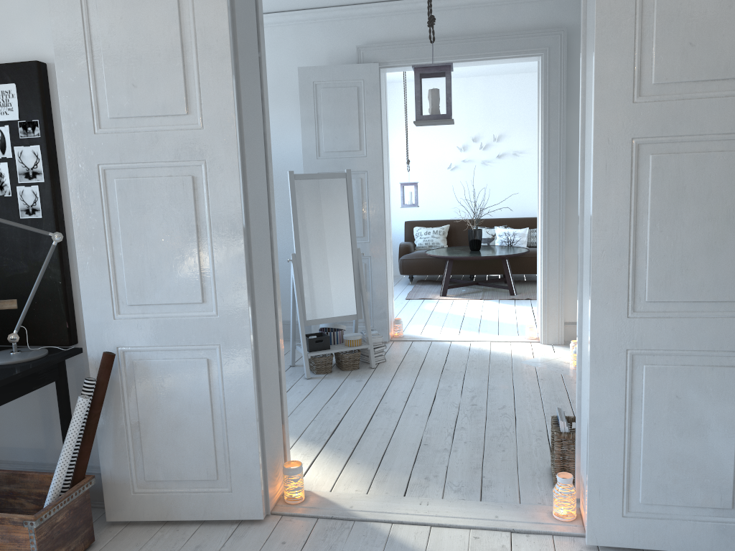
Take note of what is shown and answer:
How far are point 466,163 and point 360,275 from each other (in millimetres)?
4834

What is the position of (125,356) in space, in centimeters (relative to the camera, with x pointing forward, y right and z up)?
(255, -97, -28)

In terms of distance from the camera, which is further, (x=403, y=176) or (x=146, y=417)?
(x=403, y=176)

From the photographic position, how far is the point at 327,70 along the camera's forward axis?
17.1ft

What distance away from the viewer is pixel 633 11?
204 centimetres

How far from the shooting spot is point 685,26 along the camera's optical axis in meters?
2.01

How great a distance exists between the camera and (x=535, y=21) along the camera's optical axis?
4.97 metres

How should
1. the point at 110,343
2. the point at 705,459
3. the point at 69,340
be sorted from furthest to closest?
the point at 69,340 > the point at 110,343 > the point at 705,459

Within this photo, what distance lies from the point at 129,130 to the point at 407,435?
211 centimetres

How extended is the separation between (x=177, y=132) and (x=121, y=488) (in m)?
1.47

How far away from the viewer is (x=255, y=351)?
2.60 m

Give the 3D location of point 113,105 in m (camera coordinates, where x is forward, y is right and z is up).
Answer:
(2.39, -0.95, 0.68)

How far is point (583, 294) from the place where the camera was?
8.12 ft

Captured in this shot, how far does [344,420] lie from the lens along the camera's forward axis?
3.77 metres

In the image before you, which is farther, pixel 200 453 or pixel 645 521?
pixel 200 453

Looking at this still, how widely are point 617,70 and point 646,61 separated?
0.30 feet

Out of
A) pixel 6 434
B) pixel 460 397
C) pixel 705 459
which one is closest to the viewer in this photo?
pixel 705 459

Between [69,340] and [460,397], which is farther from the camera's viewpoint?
[460,397]

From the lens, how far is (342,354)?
500 cm

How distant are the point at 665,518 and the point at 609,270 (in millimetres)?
926

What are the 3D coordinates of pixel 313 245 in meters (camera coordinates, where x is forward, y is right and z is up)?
(4.71, -0.40, 0.31)

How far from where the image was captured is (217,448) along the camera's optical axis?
8.52 ft

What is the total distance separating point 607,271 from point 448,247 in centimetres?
641
